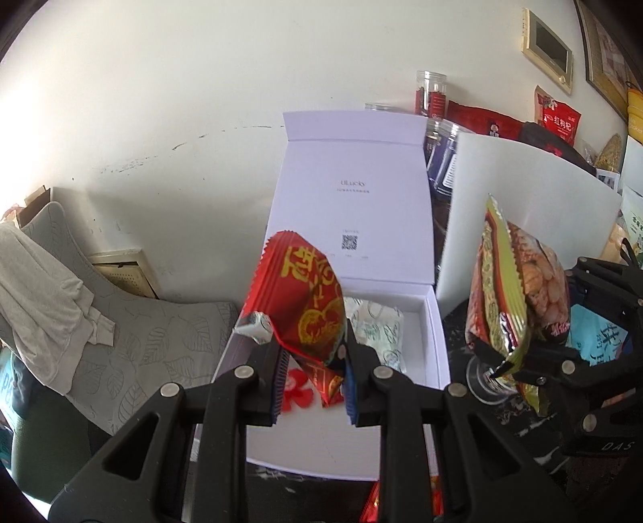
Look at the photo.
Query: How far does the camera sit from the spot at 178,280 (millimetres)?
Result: 709
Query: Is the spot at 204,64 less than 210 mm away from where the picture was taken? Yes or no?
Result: no
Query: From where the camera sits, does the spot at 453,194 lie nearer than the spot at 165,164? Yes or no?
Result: yes
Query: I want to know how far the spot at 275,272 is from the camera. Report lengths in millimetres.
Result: 73
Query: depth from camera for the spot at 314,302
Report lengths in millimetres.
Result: 78
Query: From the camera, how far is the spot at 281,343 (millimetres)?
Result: 67
